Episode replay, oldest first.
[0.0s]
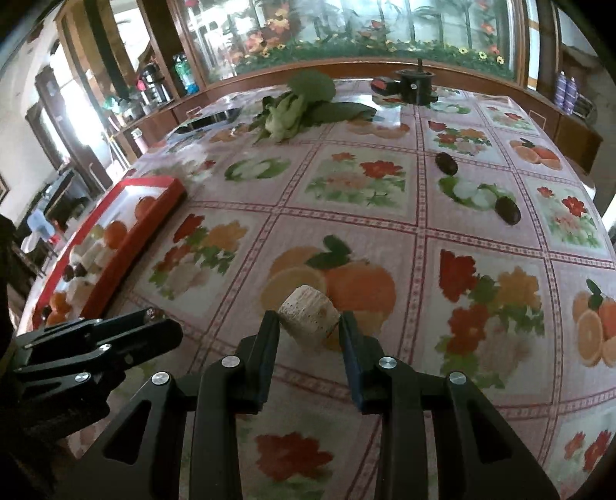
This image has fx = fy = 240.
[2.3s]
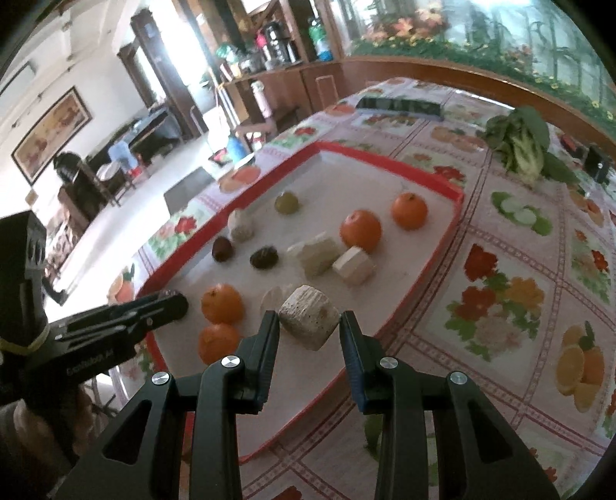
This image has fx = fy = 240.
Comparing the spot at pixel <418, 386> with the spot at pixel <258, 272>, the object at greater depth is the spot at pixel <258, 272>.
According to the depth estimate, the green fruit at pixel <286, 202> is 243 mm from the camera.
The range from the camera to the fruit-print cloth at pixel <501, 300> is 140 mm.
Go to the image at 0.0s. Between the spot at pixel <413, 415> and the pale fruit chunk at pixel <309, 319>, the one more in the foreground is the spot at pixel <413, 415>.
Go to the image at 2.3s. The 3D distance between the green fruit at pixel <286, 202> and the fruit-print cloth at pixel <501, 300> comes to 223 mm.
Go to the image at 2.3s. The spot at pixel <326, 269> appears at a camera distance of 200 mm.
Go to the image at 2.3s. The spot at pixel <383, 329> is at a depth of 133 mm.
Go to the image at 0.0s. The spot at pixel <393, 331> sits 127 mm from the camera.
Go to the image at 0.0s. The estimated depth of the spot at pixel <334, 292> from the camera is 150 mm.
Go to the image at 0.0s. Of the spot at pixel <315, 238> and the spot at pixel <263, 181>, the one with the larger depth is the spot at pixel <263, 181>.
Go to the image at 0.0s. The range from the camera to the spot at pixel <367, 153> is 236 mm.
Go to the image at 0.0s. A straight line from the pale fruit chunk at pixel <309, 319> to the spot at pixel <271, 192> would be 152 mm long.
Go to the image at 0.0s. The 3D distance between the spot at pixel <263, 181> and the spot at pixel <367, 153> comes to 117 mm.
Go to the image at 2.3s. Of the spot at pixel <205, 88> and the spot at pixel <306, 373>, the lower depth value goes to the spot at pixel <306, 373>.
